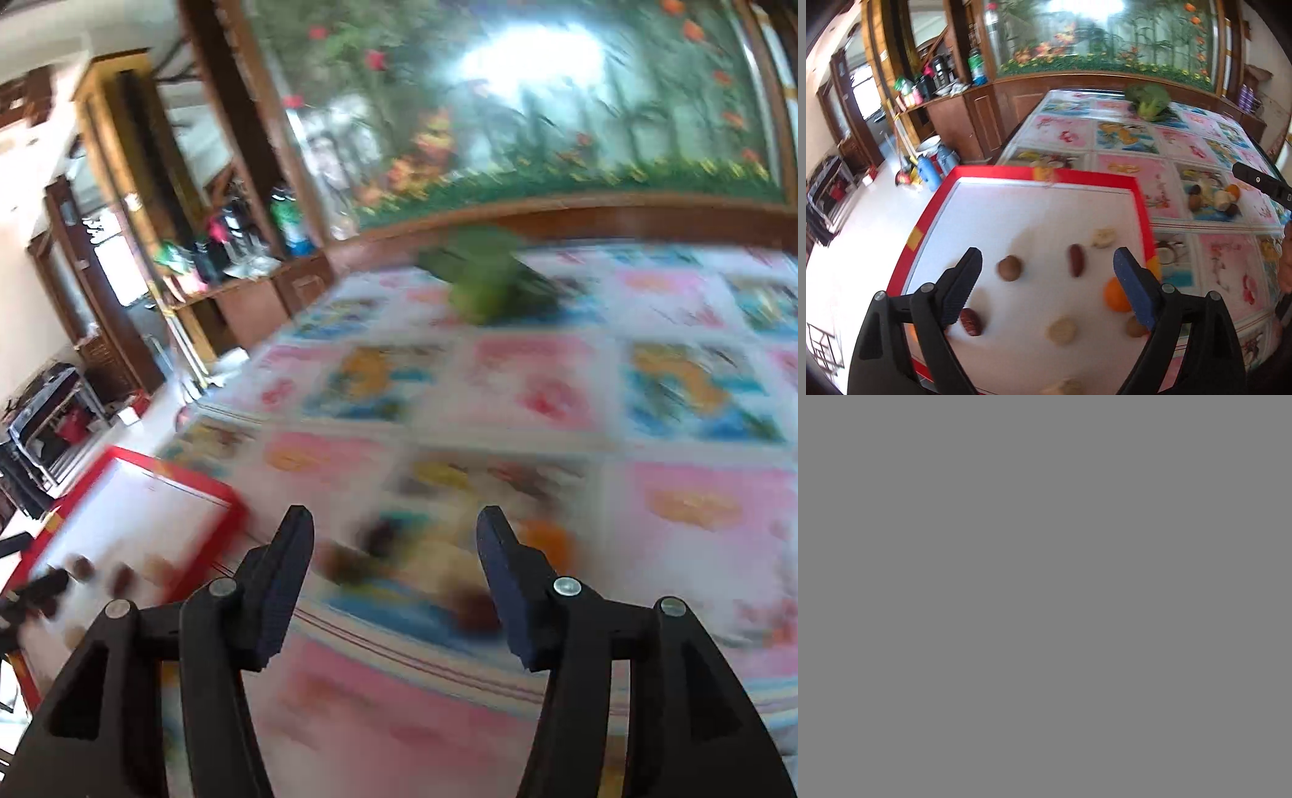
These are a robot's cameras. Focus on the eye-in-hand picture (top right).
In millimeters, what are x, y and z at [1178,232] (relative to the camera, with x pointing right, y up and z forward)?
(163, -39, 186)

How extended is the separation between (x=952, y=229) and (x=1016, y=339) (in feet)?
0.48

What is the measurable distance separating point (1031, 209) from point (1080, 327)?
0.465ft

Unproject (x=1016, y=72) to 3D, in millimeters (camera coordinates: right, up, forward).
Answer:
(-217, 912, 1103)

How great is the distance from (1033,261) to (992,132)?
1.43 m

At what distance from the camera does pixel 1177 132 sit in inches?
13.70

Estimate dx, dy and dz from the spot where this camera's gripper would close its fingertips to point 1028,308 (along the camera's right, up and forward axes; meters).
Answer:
(-0.016, -0.060, 0.014)

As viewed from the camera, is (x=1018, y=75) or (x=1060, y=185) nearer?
(x=1060, y=185)

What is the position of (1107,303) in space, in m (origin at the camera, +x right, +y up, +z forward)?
(0.050, -0.087, 0.134)

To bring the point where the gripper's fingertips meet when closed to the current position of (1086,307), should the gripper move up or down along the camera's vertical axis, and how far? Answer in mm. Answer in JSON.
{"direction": "down", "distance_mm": 59}

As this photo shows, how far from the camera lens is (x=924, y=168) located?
4.172ft

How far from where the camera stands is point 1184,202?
8.44 inches

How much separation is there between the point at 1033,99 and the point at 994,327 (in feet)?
4.45

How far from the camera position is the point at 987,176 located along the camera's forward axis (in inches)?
10.04

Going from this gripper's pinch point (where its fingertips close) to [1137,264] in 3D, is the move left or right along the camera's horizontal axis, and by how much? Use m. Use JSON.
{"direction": "right", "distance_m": 0.049}

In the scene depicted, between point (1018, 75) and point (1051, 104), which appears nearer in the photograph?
point (1051, 104)

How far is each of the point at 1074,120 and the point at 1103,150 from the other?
0.451 feet

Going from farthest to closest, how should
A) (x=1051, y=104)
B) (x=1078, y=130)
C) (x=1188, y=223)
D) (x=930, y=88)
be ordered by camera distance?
1. (x=930, y=88)
2. (x=1051, y=104)
3. (x=1078, y=130)
4. (x=1188, y=223)

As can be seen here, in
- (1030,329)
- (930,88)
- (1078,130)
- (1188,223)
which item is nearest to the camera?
(1030,329)

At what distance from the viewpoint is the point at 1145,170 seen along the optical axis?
0.27 meters

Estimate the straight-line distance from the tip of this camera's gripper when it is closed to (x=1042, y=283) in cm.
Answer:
5.2

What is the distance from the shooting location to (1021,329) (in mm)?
131

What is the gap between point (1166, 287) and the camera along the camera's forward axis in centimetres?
6.6

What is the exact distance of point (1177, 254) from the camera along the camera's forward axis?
16.8 centimetres

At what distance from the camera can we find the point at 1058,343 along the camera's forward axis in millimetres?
115

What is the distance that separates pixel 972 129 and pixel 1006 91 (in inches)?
15.05
